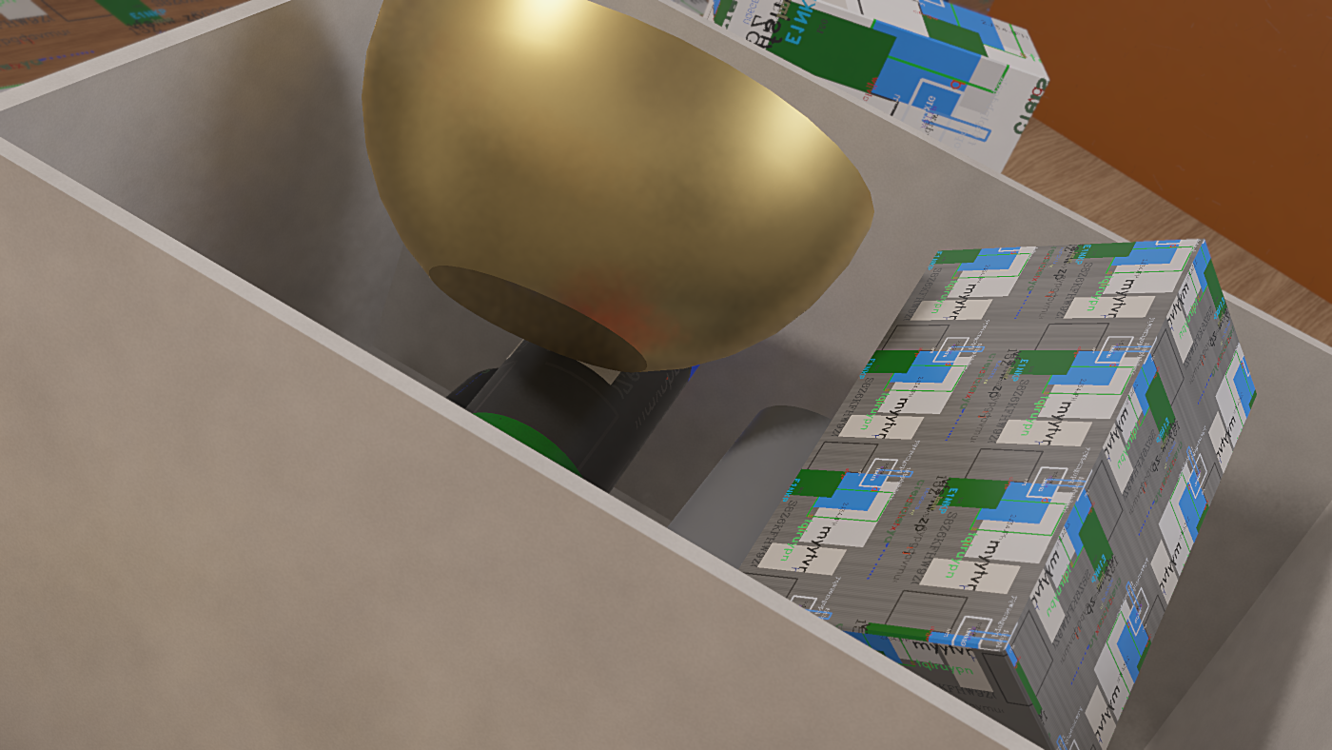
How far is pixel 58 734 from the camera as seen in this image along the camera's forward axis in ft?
1.66

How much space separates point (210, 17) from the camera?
20.15 inches

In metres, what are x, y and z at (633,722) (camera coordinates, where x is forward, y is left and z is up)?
(0.411, 0.008, -0.086)

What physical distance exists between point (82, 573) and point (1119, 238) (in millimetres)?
382

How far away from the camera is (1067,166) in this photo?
1.27m

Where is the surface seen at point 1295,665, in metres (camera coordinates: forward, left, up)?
(0.549, -0.208, -0.096)

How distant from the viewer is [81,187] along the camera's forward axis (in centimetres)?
41.8

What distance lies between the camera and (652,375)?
24.42 inches

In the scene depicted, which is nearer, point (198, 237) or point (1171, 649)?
point (198, 237)

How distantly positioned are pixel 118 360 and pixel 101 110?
0.283ft

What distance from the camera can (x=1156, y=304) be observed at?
19.53 inches

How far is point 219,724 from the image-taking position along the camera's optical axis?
0.47 meters

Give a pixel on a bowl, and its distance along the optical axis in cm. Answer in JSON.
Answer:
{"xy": [601, 181], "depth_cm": 48.0}

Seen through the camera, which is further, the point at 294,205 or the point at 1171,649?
the point at 1171,649

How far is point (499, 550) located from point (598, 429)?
0.629 ft

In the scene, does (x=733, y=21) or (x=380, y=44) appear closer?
(x=380, y=44)

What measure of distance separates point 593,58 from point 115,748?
0.25 meters

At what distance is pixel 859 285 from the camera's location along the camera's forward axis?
666 mm
